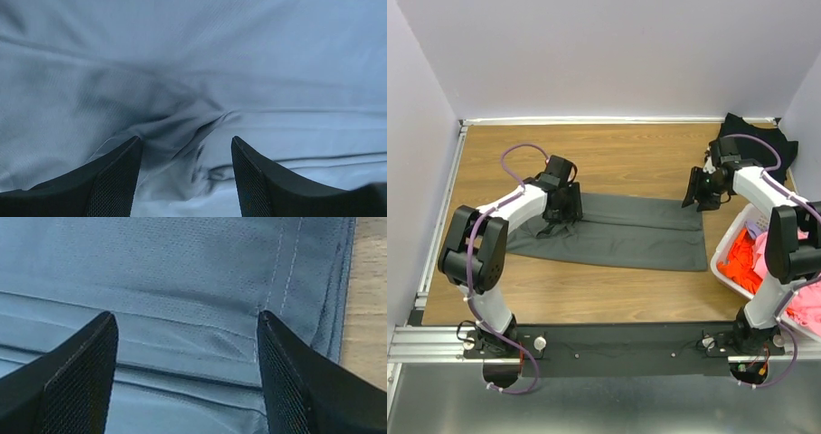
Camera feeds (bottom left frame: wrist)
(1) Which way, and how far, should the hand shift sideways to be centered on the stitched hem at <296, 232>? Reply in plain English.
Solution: Probably 42 mm right.
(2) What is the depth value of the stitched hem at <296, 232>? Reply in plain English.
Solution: It's roughly 178 mm from the lens.
